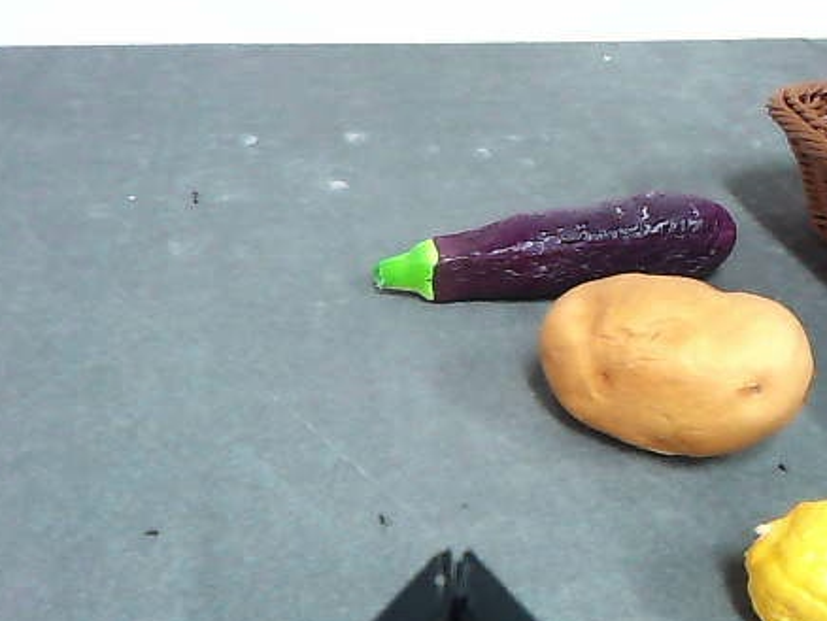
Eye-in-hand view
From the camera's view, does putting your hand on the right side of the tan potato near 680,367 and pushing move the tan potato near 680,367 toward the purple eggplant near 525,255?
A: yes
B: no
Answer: A
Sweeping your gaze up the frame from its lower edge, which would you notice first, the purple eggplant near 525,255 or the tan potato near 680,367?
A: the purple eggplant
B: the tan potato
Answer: B
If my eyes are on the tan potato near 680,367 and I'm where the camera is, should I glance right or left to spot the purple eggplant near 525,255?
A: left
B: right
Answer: A
